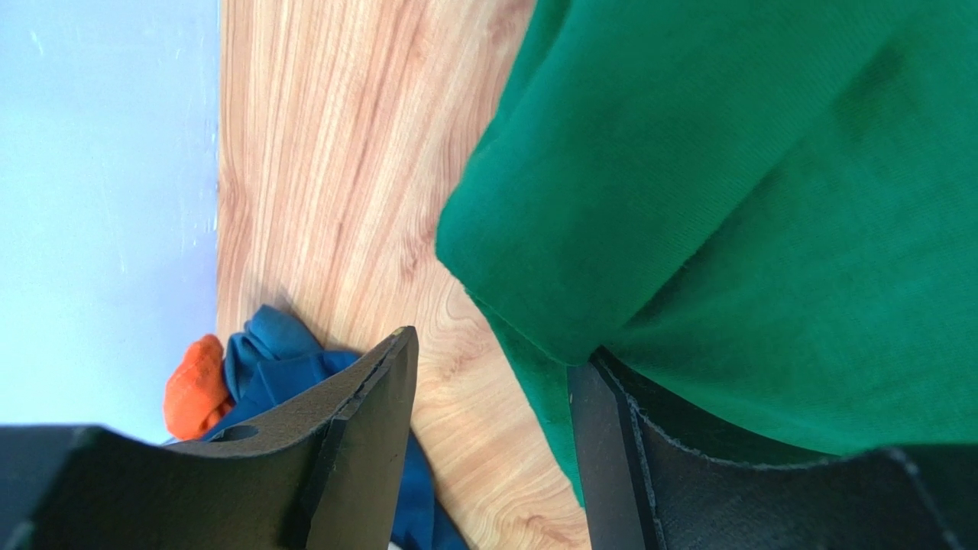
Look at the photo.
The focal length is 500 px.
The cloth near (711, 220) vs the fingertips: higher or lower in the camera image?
Higher
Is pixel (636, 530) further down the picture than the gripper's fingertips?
Yes
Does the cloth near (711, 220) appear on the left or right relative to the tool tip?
Right
